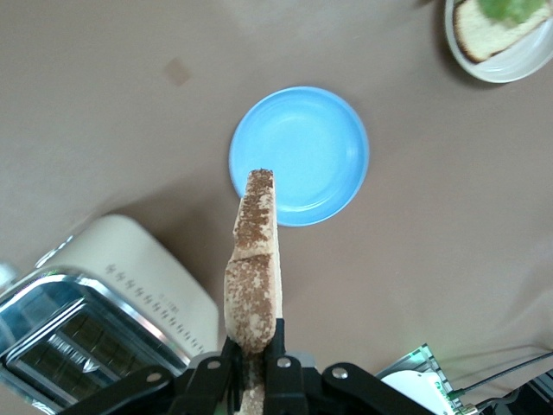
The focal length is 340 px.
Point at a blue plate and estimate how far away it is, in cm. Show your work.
Location: (302, 133)
Edge pixels: (245, 116), (355, 192)
Size in pixels = √((355 − 245)² + (192 − 116)²) = 134 px
True size ≈ 19.8 cm
Depth = focal length × true size / size in pixels = 340 × 19.8 / 134 = 50.2 cm
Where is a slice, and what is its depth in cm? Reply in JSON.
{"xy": [482, 36], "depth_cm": 46.6}
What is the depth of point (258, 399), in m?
0.129
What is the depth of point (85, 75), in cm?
42.3
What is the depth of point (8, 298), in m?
0.316
